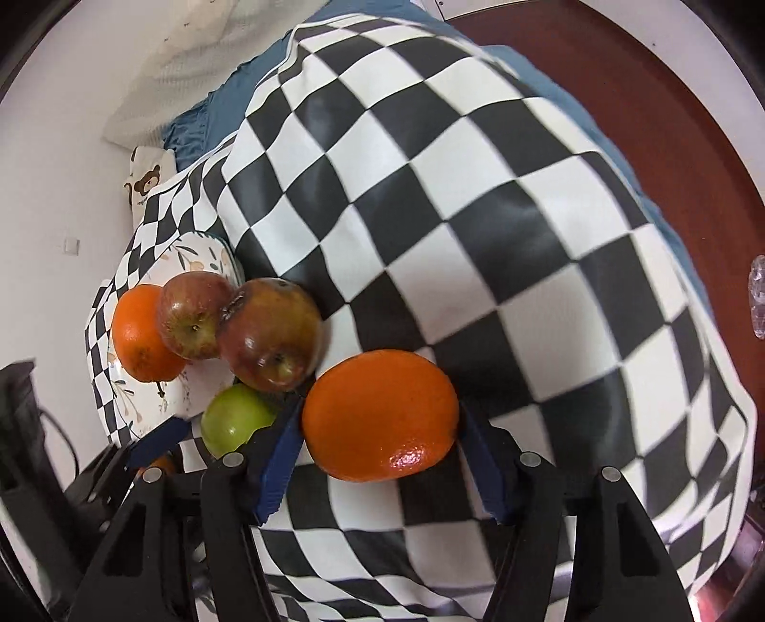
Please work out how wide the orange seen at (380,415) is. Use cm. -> From the image, the width of the orange seen at (380,415) is estimated at 5.7 cm.
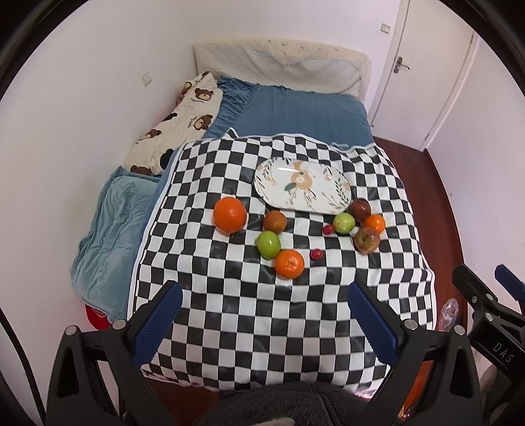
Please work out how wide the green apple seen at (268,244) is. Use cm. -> From the image, the width of the green apple seen at (268,244) is estimated at 5.3 cm.
